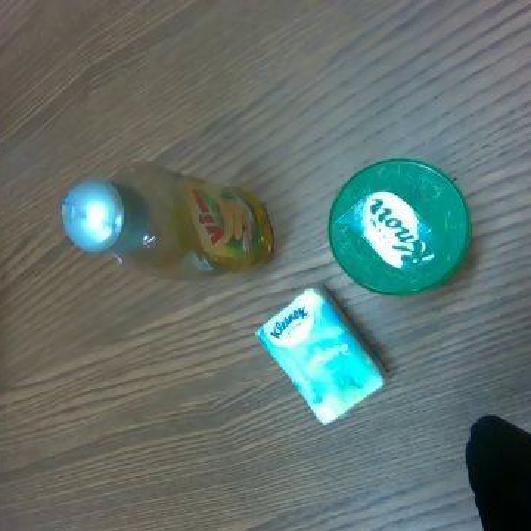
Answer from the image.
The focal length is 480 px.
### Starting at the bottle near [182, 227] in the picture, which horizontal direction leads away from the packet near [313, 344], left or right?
Left

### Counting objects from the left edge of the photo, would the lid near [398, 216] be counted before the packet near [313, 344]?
No

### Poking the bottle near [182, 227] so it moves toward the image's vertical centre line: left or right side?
Left

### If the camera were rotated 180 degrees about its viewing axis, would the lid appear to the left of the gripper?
Yes

